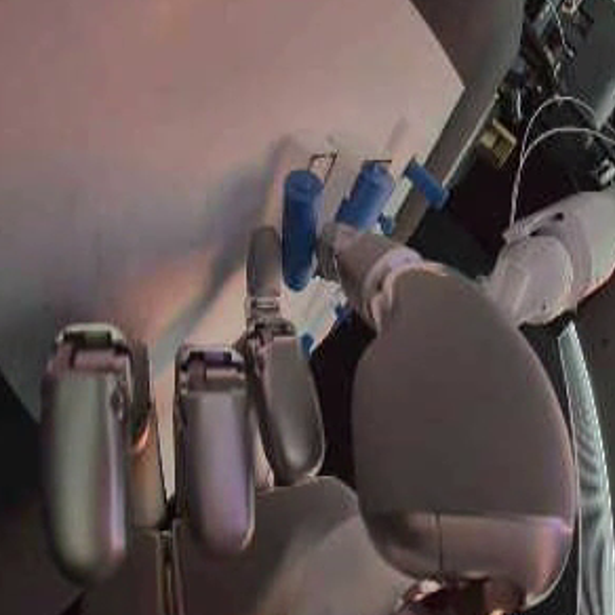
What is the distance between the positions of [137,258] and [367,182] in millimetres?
105

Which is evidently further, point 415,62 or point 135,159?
point 415,62

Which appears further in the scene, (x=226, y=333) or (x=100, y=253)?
(x=226, y=333)

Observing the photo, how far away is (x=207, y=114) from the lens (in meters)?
0.07

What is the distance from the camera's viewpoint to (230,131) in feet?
0.27

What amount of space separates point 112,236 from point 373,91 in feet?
0.42

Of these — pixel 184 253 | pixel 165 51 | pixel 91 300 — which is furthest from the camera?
pixel 184 253

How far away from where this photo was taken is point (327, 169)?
120 mm

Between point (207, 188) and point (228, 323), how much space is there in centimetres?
7.9

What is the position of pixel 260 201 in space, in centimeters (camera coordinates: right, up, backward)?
(-2.0, 3.6, -11.6)

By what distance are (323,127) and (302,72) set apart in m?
0.03

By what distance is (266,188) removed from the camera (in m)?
0.11

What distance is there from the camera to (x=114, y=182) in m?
0.06

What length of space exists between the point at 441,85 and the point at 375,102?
10.8 cm

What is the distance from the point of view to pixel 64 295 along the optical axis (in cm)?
6.3

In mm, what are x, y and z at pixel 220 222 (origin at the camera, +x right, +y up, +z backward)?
(-34, 26, -104)

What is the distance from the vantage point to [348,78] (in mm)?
108

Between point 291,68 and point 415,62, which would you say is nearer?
point 291,68

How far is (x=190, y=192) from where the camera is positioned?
8.4 cm

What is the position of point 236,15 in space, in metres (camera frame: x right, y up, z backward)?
(-0.019, 0.060, -0.058)

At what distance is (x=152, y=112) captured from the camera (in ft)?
0.19

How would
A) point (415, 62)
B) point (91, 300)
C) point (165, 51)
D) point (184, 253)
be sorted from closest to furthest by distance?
1. point (165, 51)
2. point (91, 300)
3. point (184, 253)
4. point (415, 62)

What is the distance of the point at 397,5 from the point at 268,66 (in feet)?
0.24
